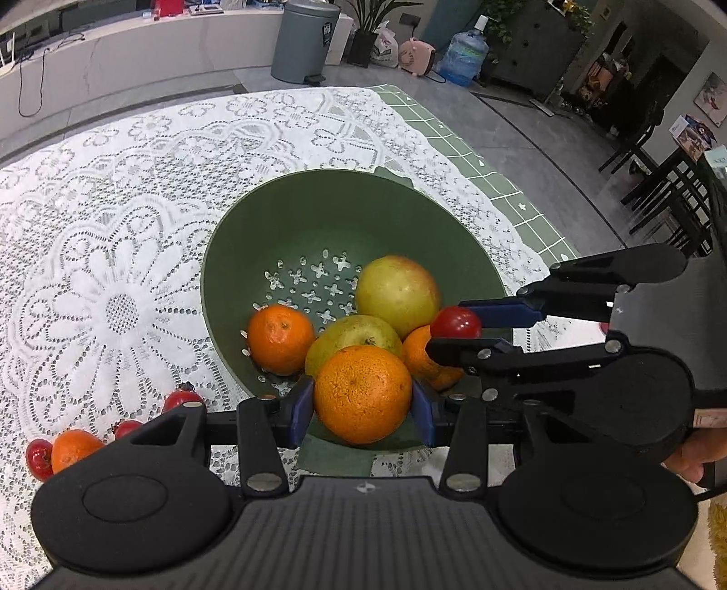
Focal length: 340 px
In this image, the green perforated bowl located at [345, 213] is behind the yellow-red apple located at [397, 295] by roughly 0.039m.
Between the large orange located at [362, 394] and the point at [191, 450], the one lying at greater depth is the large orange located at [362, 394].
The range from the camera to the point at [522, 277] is 0.372m.
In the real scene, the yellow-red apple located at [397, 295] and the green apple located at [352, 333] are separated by 0.054m, point to point.
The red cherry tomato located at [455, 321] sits 0.193m from the camera.
